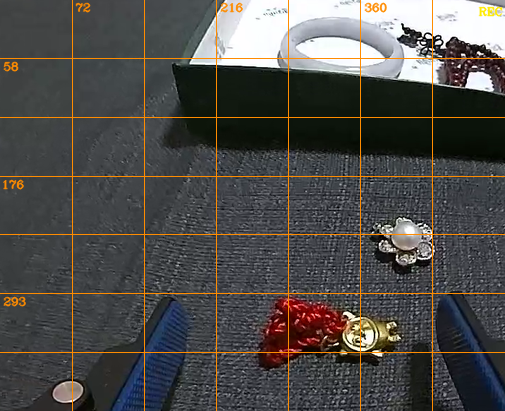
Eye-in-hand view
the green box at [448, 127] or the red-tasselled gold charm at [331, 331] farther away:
green box
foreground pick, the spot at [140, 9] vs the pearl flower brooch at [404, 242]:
pearl flower brooch at [404, 242]
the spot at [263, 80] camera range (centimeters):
16.5
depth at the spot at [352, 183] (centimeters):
16.8
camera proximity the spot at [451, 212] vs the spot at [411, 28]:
spot at [451, 212]
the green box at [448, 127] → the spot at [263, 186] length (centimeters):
8.0
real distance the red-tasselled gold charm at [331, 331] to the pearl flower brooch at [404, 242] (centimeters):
4.4
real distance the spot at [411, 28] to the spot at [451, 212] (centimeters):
14.5
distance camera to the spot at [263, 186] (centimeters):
17.0
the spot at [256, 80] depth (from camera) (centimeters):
16.6
